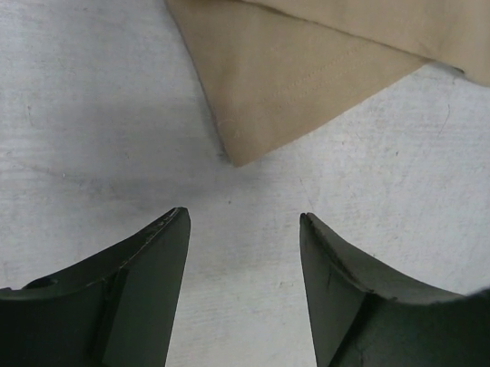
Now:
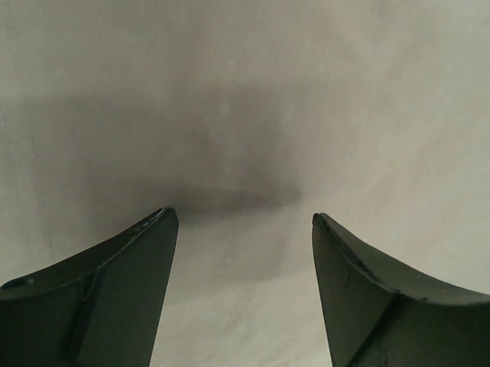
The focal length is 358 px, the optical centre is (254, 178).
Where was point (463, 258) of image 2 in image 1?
[471, 239]
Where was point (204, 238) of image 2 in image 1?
[256, 191]
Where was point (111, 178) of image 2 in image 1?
[188, 123]
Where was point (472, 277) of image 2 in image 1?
[479, 260]
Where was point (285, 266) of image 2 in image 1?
hidden
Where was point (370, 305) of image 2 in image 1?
on the gripper
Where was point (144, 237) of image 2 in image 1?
on the gripper
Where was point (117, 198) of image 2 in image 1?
[190, 143]
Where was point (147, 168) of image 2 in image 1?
[219, 116]
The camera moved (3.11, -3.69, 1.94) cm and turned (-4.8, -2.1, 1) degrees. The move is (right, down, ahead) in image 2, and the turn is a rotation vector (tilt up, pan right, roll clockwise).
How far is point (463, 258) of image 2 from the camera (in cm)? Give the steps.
In image 1: (471, 239)
Lens distortion: small
With the camera's turn undone = (471, 239) rotated by (4.8, 2.1, -1) degrees = (488, 206)
Parallax in y = 206 - 258 = -52 px
Pixels from centre = 206 - 178 = 28 px
Depth = (focal length * move down - pixels from centre * move ahead) / parallax = (358 * (-3.69) - 28 * 1.94) / (-52) = (-1321.02 - 54.32) / (-52) = -1375.34 / (-52) = 26.4 cm
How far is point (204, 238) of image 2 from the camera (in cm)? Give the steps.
In image 1: (256, 191)
Lens distortion: small
With the camera's turn undone = (256, 191) rotated by (4.8, 2.1, -1) degrees = (269, 161)
Parallax in y = 161 - 238 = -77 px
Pixels from centre = 161 - 178 = -17 px
Depth = (focal length * move down - pixels from centre * move ahead) / parallax = (358 * (-3.69) - (-17) * 1.94) / (-77) = (-1321.02 - (-32.98)) / (-77) = -1288.04 / (-77) = 16.7 cm
